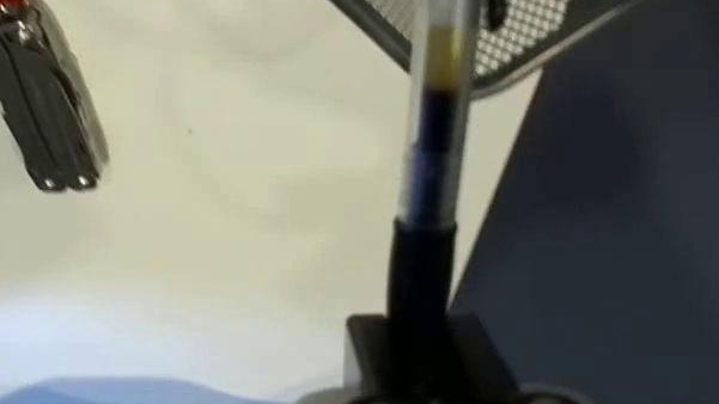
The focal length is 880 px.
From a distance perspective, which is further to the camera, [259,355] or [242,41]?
[259,355]

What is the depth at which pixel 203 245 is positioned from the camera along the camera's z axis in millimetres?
460

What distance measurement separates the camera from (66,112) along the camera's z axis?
0.355 meters

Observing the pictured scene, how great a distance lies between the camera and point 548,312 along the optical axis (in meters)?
0.712

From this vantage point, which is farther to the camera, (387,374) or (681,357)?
(681,357)

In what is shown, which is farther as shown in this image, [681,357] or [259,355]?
[681,357]

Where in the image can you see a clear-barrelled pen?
(436, 115)

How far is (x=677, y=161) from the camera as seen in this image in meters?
0.836

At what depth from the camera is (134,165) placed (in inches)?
16.09

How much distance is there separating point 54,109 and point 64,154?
0.025 m

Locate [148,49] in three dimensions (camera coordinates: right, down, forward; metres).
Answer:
(-0.088, -0.063, 0.362)

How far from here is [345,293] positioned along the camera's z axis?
1.694ft

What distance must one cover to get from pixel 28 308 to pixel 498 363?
0.386m

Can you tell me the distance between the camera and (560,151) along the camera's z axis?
2.713 feet

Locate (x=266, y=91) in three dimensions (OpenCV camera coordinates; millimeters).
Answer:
(-42, -48, 389)

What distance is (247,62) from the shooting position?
37.6 cm

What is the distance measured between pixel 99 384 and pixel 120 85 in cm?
24.4

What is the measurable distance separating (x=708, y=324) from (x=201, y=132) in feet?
1.616
